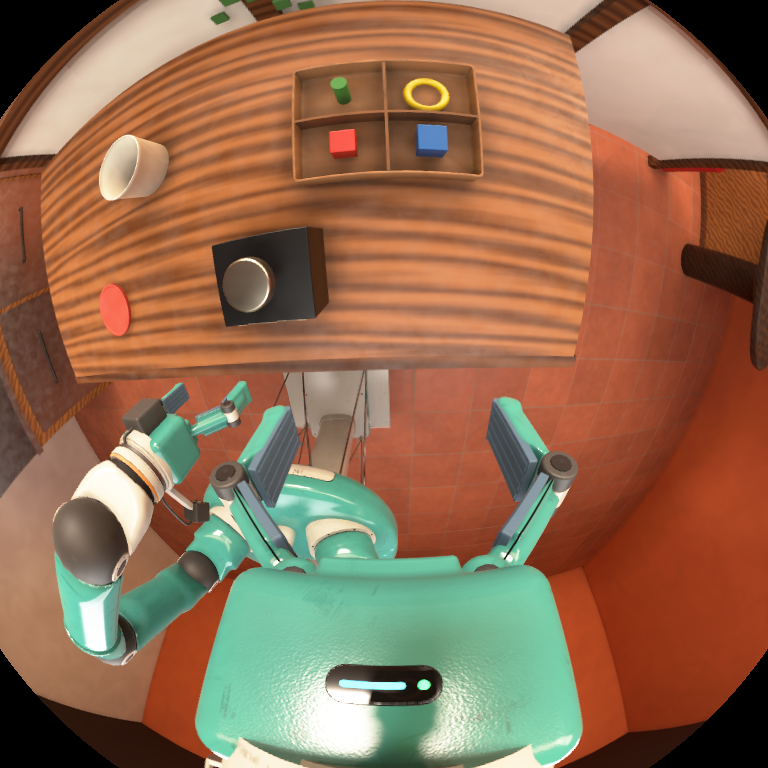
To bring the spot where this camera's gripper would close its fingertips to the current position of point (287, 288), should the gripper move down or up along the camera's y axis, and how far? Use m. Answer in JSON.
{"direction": "up", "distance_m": 0.140}

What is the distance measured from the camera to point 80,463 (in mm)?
1744

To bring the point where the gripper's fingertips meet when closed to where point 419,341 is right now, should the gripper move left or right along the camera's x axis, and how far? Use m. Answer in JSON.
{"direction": "right", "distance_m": 0.055}

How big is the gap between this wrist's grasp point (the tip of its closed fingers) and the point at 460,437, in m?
1.617

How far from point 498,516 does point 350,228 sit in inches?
96.30

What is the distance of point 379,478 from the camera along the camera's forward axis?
1841mm

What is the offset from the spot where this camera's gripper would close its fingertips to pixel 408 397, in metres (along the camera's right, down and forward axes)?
(0.129, 0.054, 1.381)

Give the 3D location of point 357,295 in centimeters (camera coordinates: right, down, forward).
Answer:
(-4.1, -13.8, 42.3)

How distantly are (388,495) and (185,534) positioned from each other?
2.891 metres

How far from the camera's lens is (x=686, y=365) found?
4.423ft

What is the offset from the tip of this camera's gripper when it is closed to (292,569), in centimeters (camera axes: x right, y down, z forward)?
(-2.7, 2.8, -7.7)

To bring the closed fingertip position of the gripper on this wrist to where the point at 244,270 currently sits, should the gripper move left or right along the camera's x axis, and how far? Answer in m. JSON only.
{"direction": "left", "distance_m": 0.162}

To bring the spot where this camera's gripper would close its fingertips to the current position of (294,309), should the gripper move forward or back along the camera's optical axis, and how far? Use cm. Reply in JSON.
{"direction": "forward", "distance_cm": 20.9}

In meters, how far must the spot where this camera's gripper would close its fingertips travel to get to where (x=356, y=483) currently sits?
0.510

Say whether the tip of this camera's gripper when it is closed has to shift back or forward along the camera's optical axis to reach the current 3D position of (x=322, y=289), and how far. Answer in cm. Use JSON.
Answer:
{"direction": "forward", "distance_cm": 24.6}

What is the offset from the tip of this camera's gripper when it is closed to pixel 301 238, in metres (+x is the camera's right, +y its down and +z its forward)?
(-0.104, -0.195, 0.164)

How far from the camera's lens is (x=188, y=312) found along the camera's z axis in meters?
0.430

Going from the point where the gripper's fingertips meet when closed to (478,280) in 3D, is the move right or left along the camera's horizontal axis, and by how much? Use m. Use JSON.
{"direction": "right", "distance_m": 0.145}

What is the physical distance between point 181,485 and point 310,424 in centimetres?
185.7

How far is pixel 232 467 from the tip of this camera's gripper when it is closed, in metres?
0.076
